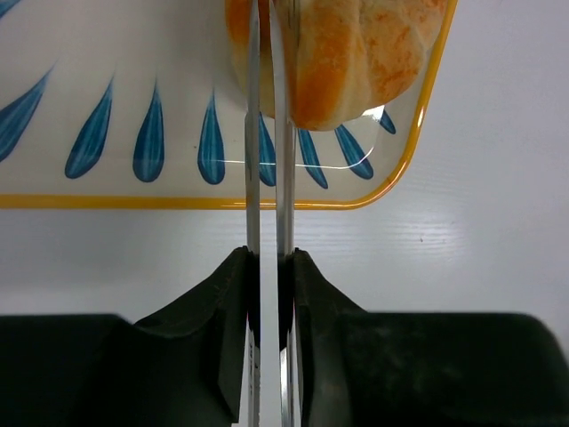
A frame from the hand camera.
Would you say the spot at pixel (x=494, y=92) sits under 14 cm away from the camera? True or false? false
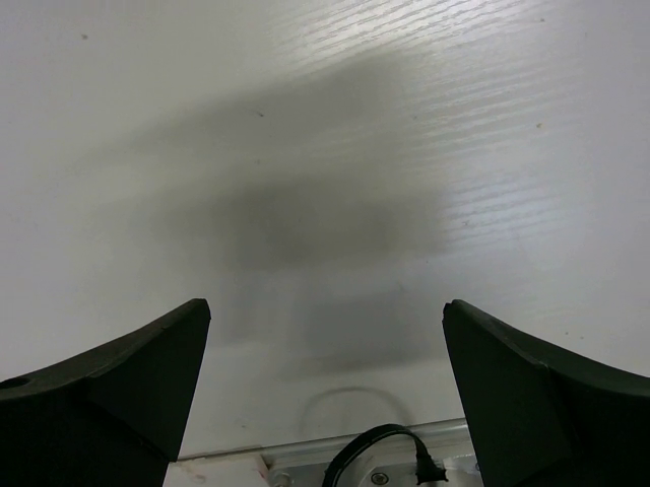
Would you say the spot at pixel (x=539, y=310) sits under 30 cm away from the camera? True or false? true
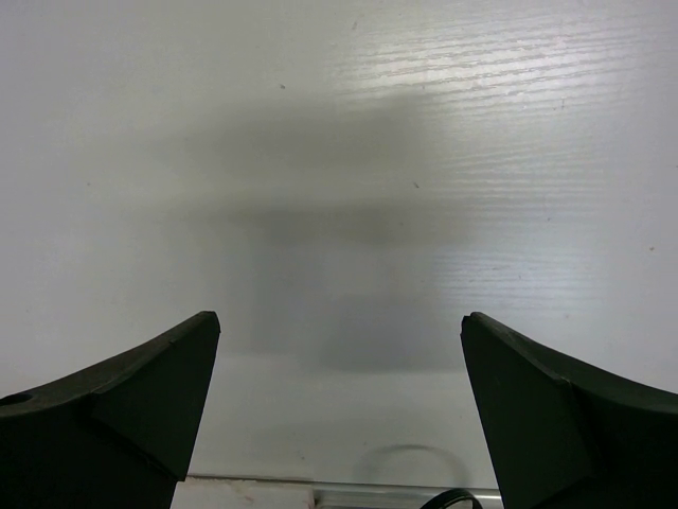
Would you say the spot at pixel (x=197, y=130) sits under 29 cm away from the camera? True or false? true
